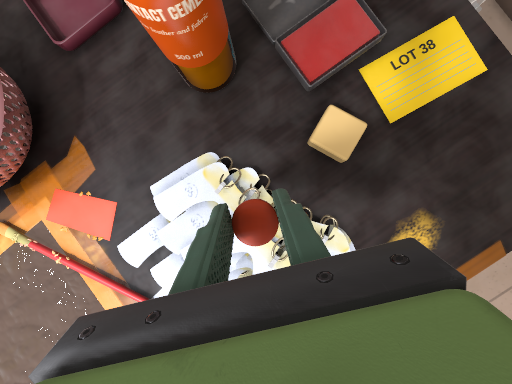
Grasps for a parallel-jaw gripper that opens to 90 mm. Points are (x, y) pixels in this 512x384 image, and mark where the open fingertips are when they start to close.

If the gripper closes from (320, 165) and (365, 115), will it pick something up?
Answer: Yes

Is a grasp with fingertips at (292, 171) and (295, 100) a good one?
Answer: No

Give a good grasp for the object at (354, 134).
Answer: [[308, 121], [361, 150]]

